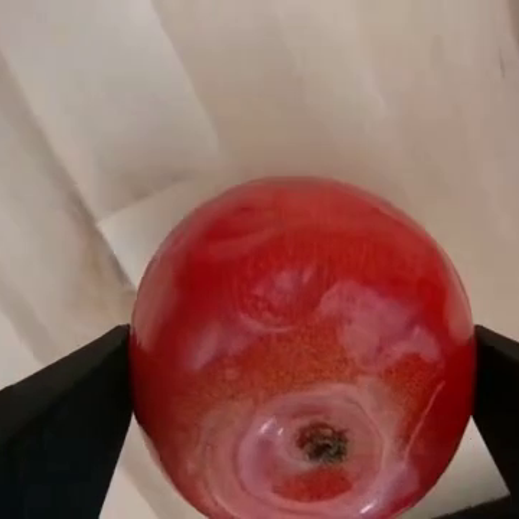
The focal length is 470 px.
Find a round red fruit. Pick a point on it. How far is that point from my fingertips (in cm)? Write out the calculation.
Where the fingertips would meet: at (305, 343), depth ≈ 10.9 cm
Round red fruit: at (299, 346), depth ≈ 7.6 cm
Ahead = object depth - fingertip depth = 7.6 - 10.9 = -3.3 cm
Right of the fingertips ≈ -0.4 cm
Down from the fingertips ≈ -0.5 cm
Straight-line distance = √(ahead² + right² + down²) = √((-3.3)² + (-0.4)² + (-0.5)²) = 3.4 cm
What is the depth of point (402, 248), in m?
0.08
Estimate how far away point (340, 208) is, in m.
0.09
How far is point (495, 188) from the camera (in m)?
0.13
